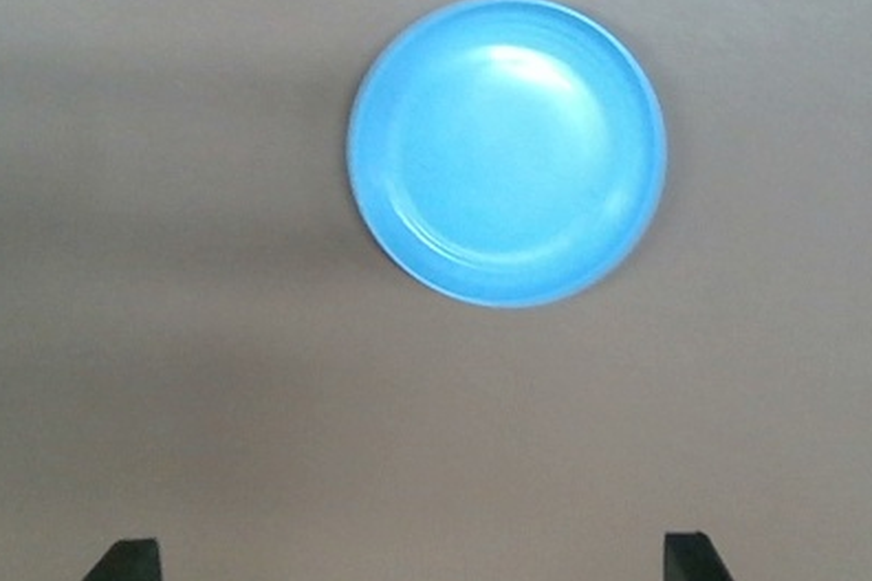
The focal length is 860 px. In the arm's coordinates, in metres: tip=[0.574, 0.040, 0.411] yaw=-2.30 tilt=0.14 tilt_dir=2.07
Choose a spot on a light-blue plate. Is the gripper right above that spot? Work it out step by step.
Light-blue plate: pixel (507, 148)
Where the gripper would land: (476, 176)
Gap right in the picture ≈ 0.020 m
Gap up in the picture ≈ 0.018 m
Picture right, in the arm's axes = (cos(yaw), sin(yaw)) = (cos(-2.30), sin(-2.30)) = (-0.666, -0.746)
Picture up, in the arm's axes = (-sin(yaw), cos(yaw)) = (0.746, -0.666)
Move = gap right * picture right + gap up * picture up = 0.020 * (-0.666, -0.746) + 0.018 * (0.746, -0.666) = (0.000, -0.027) m
New position = tip + move = (0.574, 0.040) + (0.000, -0.027) = (0.574, 0.013) m
Distance to move = sqrt(0.000^2 + (-0.027)^2) = 0.027 m
Lined up (within 0.02 m)? 0.027 >= 0.02, so no
